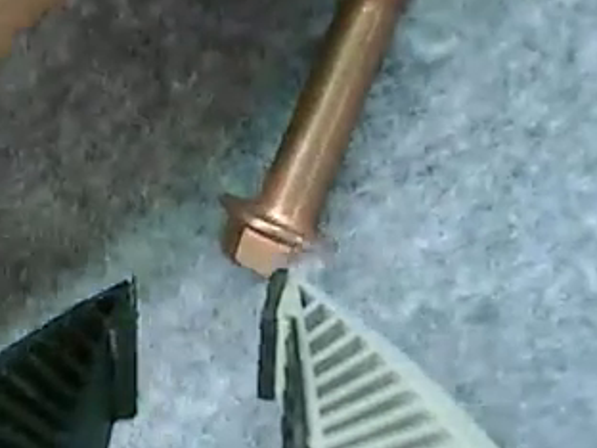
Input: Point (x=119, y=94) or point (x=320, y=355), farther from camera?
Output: point (x=119, y=94)
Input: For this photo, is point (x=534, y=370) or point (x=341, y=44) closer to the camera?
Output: point (x=341, y=44)
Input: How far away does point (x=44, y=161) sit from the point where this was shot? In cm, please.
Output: 14
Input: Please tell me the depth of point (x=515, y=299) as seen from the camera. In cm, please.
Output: 15
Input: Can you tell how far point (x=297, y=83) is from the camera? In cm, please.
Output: 14
